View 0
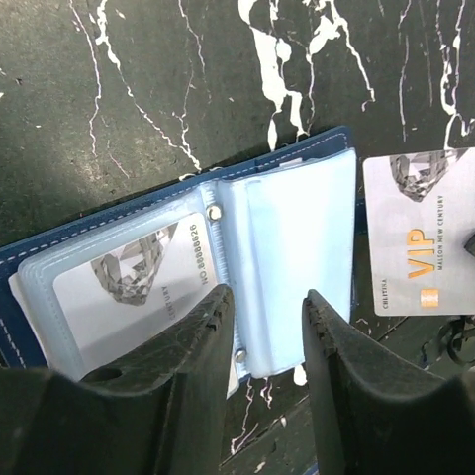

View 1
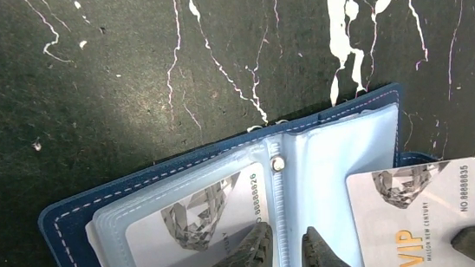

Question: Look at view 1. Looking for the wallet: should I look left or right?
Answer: left

